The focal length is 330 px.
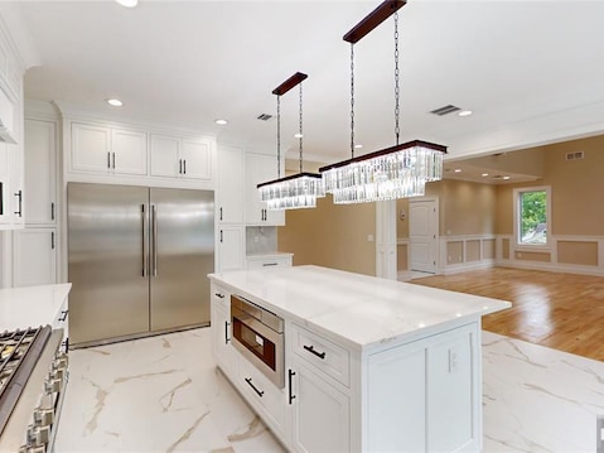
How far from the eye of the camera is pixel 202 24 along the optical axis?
198cm

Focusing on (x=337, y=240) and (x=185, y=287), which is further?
(x=337, y=240)

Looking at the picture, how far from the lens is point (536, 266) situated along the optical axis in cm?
916

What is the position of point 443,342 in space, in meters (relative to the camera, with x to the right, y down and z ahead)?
(0.67, 0.56, 1.65)

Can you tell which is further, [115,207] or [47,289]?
[115,207]

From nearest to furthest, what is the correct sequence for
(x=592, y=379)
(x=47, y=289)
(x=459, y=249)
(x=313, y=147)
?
(x=47, y=289)
(x=592, y=379)
(x=313, y=147)
(x=459, y=249)

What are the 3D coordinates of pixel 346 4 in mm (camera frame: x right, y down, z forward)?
(238, -1251, 1861)

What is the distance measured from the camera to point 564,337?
3.93 meters

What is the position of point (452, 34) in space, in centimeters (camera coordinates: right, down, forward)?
(96, -125, 222)

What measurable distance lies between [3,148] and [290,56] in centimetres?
197

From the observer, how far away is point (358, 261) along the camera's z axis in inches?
252

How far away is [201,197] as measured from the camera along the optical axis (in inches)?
153

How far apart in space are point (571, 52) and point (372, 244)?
13.0 ft

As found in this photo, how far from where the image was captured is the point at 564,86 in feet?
10.3

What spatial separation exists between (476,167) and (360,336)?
653cm

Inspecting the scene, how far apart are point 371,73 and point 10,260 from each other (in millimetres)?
3727

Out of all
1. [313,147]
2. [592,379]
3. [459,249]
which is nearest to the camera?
[592,379]

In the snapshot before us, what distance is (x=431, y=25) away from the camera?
2.11 m

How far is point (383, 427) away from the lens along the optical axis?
142cm

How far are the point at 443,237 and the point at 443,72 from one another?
643 cm

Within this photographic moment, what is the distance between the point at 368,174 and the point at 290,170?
4191mm

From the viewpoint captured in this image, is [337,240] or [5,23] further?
[337,240]

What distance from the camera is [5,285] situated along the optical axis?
9.14 feet
